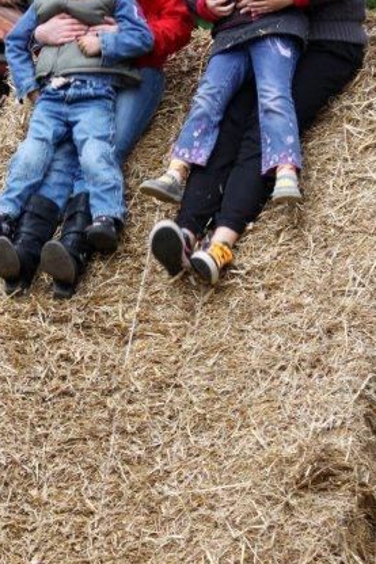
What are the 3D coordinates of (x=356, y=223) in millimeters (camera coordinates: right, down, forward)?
(524, -184, 10859)

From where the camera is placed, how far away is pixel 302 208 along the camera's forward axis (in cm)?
1111

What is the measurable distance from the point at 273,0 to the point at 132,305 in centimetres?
111

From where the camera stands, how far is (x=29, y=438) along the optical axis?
10.7 m

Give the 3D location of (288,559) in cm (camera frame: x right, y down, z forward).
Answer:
(28, 77, 968)

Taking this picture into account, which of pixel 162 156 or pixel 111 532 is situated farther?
pixel 162 156

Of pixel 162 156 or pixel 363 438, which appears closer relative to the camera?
pixel 363 438

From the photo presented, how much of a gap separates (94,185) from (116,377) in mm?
908

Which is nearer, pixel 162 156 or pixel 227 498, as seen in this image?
pixel 227 498

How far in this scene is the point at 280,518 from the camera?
9813mm

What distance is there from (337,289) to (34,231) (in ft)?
4.44

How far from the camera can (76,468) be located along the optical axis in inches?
415

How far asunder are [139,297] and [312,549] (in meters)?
1.71

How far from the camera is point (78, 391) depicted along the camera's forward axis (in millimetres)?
10838

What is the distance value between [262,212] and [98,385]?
0.86 metres

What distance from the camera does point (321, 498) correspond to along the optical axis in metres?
9.84

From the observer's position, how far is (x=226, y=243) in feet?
36.0

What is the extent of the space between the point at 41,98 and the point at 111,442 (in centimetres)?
181

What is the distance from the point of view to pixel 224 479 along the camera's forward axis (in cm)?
1013

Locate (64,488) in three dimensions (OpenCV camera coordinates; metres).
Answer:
(-0.37, 0.62, 10.49)

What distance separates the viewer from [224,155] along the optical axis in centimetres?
1139
